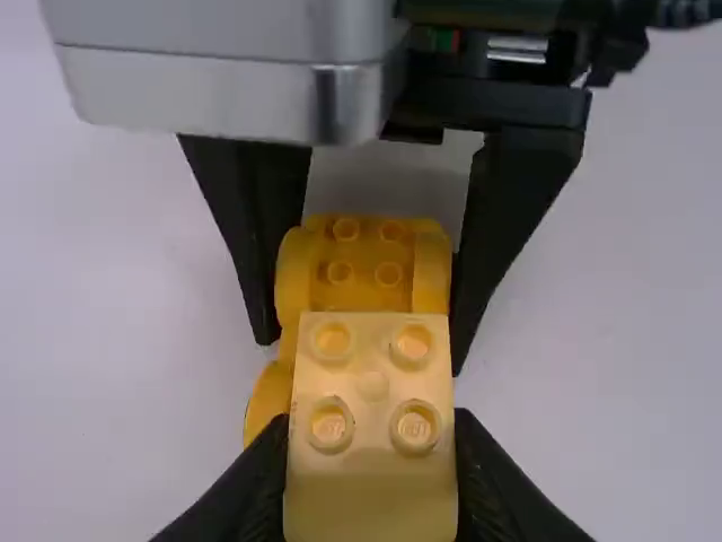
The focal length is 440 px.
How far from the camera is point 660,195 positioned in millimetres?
173

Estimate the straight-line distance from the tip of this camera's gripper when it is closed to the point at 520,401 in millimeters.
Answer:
75

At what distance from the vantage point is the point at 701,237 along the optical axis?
6.52 inches

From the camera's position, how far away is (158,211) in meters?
0.189

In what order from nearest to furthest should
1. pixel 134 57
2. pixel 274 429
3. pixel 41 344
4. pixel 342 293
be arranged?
1. pixel 134 57
2. pixel 274 429
3. pixel 342 293
4. pixel 41 344

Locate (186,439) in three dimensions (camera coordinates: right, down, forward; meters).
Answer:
(-0.064, 0.057, 0.153)

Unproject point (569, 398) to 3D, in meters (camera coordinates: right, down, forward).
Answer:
(0.067, 0.041, 0.148)

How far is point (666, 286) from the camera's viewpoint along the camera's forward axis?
6.29 inches

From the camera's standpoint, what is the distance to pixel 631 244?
16.7 cm

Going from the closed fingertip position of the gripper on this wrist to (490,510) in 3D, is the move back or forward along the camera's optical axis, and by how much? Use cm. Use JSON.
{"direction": "back", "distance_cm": 3.1}

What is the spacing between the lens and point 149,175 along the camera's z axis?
7.75 inches

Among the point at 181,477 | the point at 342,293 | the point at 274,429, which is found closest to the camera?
the point at 274,429

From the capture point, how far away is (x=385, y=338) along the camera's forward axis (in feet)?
0.303

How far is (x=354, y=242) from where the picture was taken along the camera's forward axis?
4.97 inches

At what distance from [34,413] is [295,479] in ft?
0.448

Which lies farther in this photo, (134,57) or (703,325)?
(703,325)

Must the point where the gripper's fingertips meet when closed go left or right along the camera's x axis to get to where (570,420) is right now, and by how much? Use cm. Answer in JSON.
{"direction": "right", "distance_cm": 6.6}

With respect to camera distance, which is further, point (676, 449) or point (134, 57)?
point (676, 449)

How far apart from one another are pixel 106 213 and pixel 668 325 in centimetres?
22.8

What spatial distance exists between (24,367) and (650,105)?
0.278 meters

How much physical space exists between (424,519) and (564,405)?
87 mm

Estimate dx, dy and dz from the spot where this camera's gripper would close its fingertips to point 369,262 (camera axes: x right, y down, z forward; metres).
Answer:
(-0.001, -0.038, 0.030)

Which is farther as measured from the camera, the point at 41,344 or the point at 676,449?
the point at 41,344

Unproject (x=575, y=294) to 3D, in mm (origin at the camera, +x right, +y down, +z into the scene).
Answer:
(75, 7, 161)

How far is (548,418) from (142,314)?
6.09 inches

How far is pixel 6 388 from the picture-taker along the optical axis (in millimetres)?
165

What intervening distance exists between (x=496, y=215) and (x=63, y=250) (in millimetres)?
180
